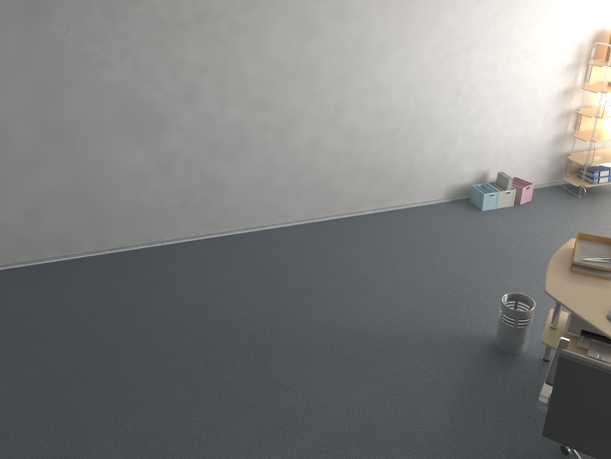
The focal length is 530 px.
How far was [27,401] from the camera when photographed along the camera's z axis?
3.40 metres

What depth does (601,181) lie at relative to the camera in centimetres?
568

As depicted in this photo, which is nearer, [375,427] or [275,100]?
[375,427]

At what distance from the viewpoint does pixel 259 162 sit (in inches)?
199

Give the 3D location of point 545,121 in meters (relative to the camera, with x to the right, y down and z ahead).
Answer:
(2.56, -1.15, 5.63)

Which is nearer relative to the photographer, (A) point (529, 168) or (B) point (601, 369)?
(B) point (601, 369)

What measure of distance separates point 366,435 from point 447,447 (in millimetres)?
458

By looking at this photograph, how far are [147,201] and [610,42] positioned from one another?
4764 mm

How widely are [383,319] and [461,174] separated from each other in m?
2.37

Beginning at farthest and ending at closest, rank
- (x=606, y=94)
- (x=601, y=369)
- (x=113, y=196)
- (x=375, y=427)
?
(x=606, y=94), (x=113, y=196), (x=375, y=427), (x=601, y=369)

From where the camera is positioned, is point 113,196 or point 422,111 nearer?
point 113,196

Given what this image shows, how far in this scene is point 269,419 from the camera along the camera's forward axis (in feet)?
10.5

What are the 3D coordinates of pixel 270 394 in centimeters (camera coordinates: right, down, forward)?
(-22, 105, 337)

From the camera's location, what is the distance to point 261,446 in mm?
3017

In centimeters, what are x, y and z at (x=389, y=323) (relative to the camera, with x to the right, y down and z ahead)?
(63, 70, 396)

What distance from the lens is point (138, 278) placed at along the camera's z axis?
4630 millimetres

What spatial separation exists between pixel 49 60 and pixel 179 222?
5.80 ft

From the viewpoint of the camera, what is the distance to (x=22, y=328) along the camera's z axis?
4.07 meters

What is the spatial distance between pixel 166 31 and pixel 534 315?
367cm

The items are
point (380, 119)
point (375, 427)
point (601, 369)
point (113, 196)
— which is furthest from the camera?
point (380, 119)

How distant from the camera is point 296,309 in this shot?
13.6 ft

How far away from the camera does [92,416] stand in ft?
10.7

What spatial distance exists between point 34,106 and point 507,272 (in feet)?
13.7
